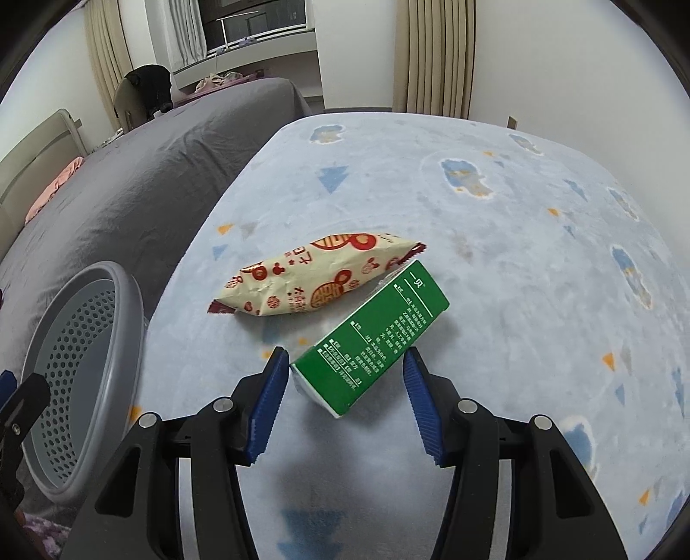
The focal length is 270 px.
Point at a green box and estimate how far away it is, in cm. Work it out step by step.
Pixel: (380, 336)
Opposite edges: (351, 314), (395, 361)
Apparent size = sqrt((395 - 351)^2 + (361 - 314)^2) = 64 px
True size: about 2.9 cm
Distance from the camera = focal length * true size / apparent size = 270 * 2.9 / 64 = 12.2 cm
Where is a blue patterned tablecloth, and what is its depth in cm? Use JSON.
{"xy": [431, 194], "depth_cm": 23.2}
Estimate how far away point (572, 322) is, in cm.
14.1
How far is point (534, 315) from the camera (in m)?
0.149
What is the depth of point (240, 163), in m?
0.647
